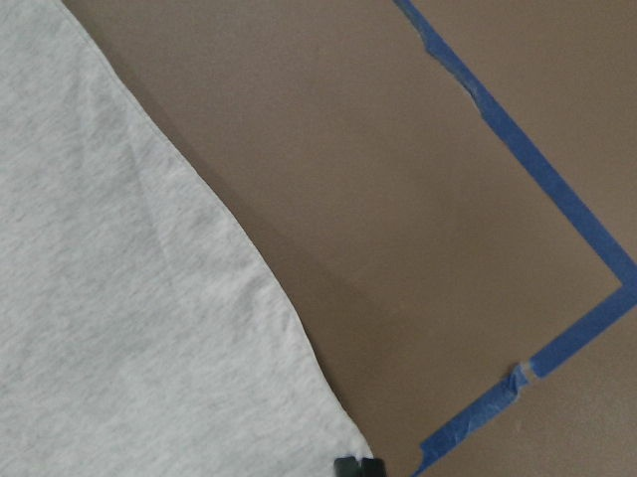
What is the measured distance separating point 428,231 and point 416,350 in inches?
2.10

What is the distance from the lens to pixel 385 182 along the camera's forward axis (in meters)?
0.211

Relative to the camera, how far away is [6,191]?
0.219m

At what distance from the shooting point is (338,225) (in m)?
0.211

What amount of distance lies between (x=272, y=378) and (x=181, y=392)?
0.137 feet

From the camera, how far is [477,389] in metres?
0.200

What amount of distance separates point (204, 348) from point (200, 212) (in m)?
0.061

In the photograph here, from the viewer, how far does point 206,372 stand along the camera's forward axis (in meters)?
0.203

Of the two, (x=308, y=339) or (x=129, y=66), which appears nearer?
(x=308, y=339)

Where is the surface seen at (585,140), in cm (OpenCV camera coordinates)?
(12.0, -4.3, 20.7)

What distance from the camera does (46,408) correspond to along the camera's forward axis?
209 millimetres

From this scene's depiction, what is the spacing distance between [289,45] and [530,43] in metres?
0.112

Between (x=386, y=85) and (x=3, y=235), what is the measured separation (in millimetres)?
194

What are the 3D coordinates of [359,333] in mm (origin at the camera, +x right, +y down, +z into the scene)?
(18, 43, 206)

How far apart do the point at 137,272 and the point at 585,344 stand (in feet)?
0.658

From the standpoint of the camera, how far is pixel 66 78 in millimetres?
222

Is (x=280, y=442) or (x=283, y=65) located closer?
(x=280, y=442)

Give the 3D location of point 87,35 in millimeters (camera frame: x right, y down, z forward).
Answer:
(-113, -99, 224)

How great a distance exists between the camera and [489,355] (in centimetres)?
20.1

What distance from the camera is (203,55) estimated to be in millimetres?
222
